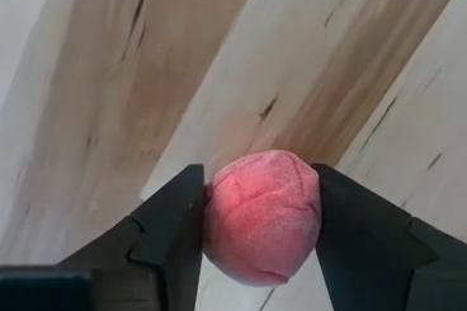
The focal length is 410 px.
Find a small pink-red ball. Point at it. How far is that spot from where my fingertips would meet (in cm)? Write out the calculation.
Where the fingertips would meet: pixel (264, 186), depth ≈ 11.0 cm
Small pink-red ball: pixel (260, 215), depth ≈ 9.0 cm
Forward = object depth - fingertip depth = 9.0 - 11.0 = -2.0 cm
Right of the fingertips ≈ -0.3 cm
Down from the fingertips ≈ 0.3 cm
Straight-line distance = sqrt(forward^2 + right^2 + down^2) = sqrt((-2.0)^2 + (-0.3)^2 + 0.3^2) = 2.0 cm
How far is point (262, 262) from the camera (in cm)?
9.0
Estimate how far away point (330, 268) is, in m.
0.089
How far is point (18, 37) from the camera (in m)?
0.105
